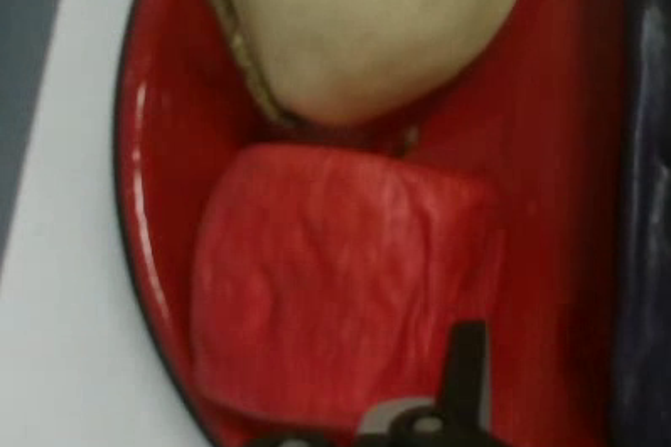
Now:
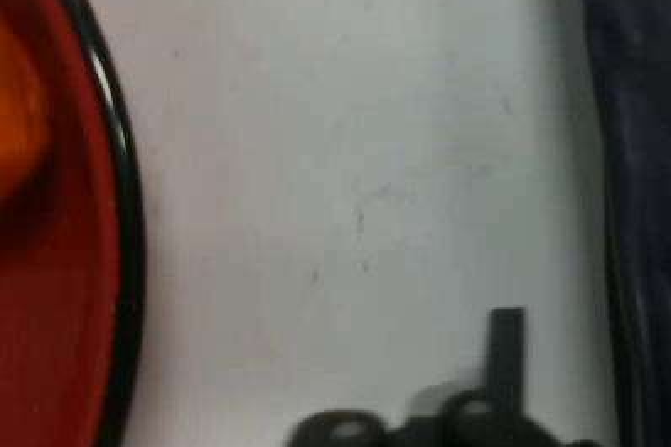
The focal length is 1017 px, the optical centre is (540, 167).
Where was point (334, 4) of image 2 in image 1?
out of view
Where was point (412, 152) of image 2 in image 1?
out of view
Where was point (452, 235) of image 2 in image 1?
out of view
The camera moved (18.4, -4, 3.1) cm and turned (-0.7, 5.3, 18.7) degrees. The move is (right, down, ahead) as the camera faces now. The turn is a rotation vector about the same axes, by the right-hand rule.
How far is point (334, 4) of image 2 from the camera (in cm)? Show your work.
Match in image 1: out of view, so can't triangulate
Depth by eye ≈ 23.7 cm
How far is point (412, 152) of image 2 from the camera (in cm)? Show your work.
Match in image 1: out of view, so can't triangulate
Depth by eye ≈ 23.4 cm
